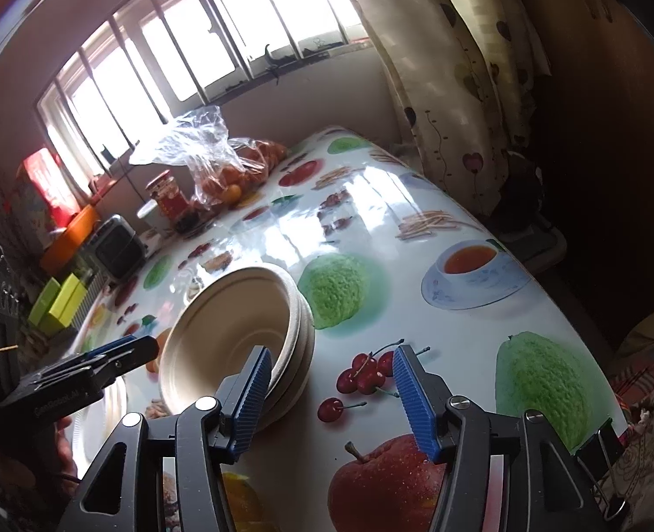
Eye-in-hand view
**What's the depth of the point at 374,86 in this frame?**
Approximately 24.3 inches

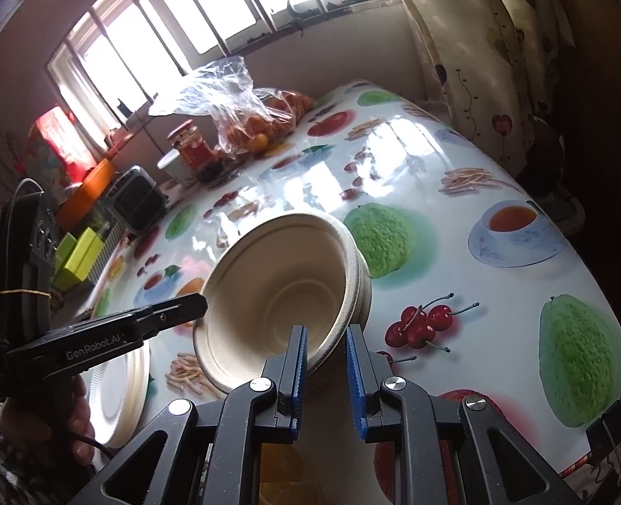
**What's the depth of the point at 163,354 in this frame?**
Approximately 10.2 inches

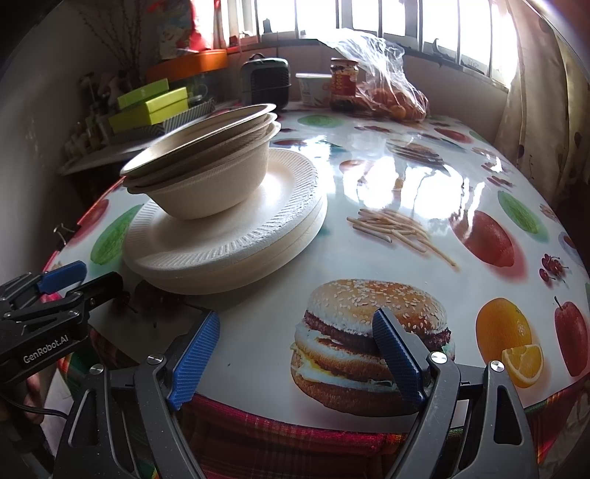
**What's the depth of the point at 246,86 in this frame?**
Approximately 15.4 inches

